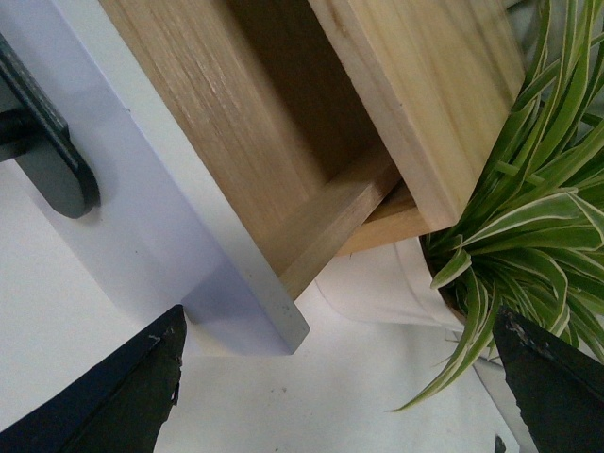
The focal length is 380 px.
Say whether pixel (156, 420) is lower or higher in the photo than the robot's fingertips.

Lower.

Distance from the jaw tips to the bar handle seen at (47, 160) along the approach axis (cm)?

1.0 cm.

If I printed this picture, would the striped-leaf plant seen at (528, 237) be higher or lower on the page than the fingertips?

Higher.

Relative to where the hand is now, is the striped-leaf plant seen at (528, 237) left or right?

Right.

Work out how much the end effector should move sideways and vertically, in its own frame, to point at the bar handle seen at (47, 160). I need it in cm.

6.9 cm left, then 4.0 cm up.

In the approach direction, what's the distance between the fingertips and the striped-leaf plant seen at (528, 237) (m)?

0.129 m.

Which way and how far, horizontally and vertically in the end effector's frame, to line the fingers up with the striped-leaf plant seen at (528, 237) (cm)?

13.6 cm right, then 5.3 cm down.

